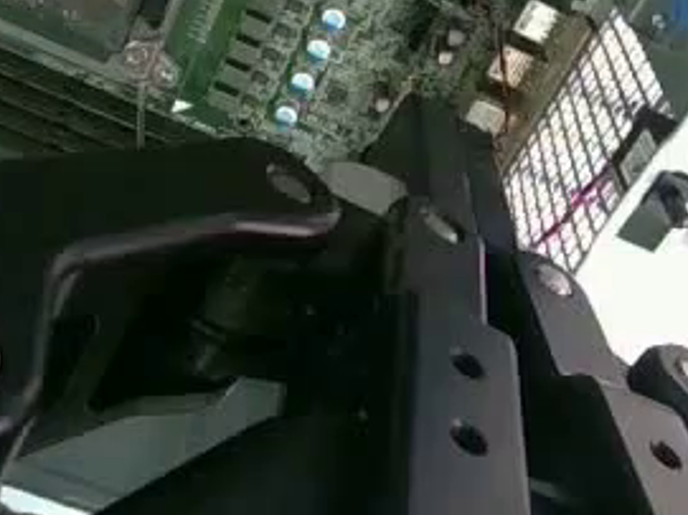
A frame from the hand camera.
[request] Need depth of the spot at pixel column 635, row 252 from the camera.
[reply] 8.6 in or so.
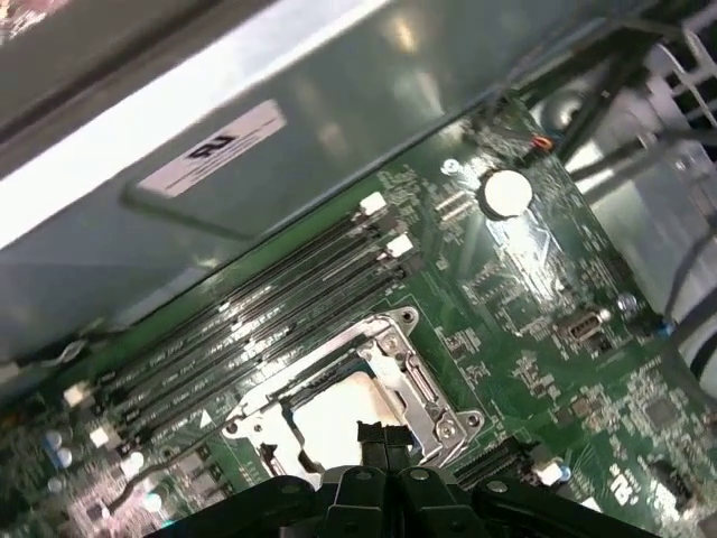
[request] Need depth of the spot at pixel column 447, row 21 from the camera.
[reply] 3.9 in or so.
